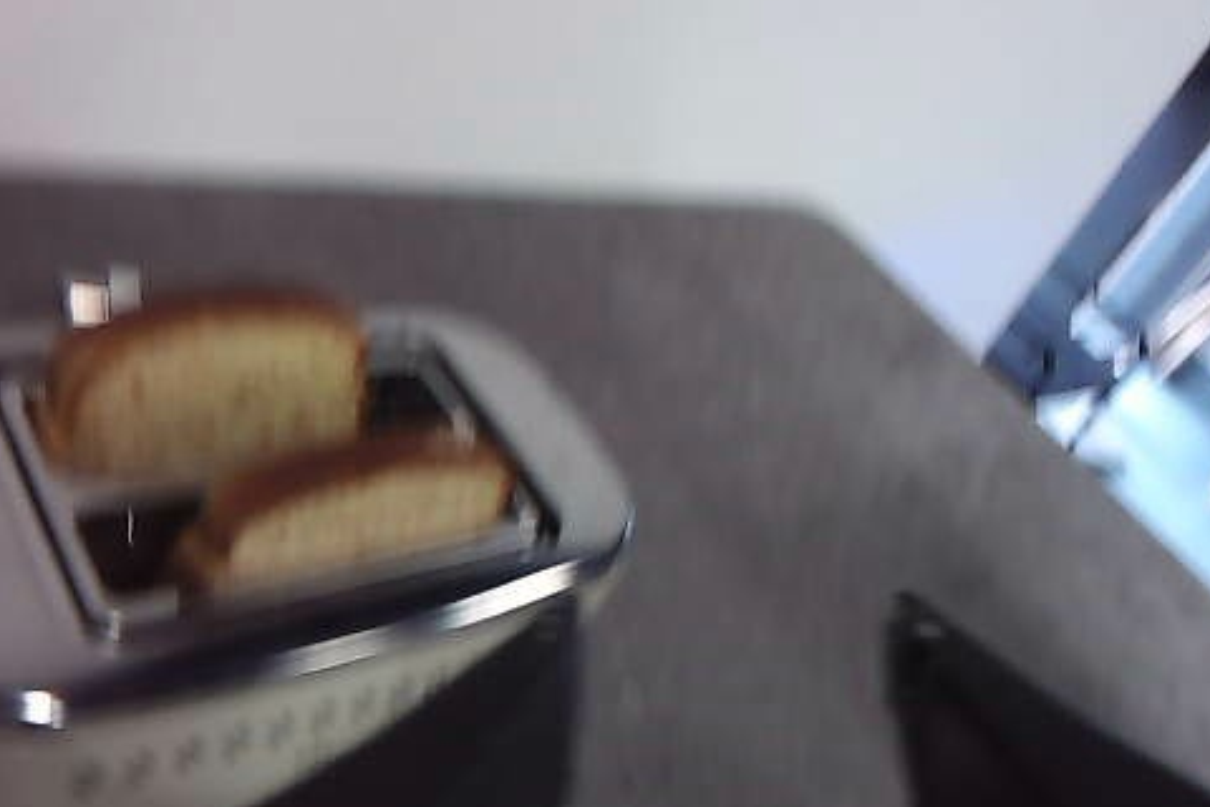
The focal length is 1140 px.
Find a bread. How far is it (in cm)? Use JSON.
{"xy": [205, 382], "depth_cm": 38.1}
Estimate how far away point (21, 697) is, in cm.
29.4
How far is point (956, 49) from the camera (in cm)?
123.0
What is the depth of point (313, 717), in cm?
36.6
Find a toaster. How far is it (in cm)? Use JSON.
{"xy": [99, 714], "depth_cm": 30.3}
